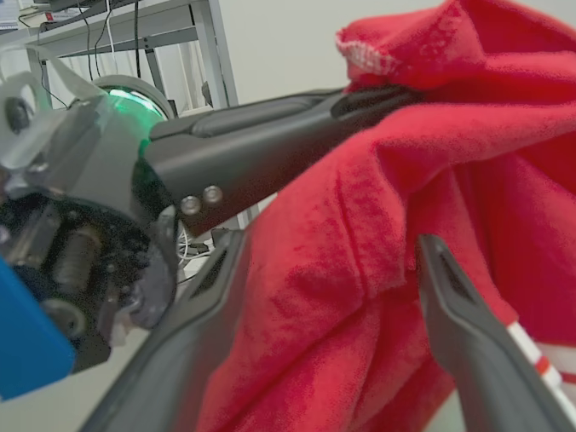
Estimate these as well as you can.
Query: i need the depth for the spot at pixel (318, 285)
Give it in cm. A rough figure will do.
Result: 9
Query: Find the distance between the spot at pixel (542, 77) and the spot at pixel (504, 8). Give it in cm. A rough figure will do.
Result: 2
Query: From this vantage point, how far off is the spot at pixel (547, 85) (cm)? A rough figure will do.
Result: 9
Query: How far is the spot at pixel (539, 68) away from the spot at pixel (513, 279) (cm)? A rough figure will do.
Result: 7
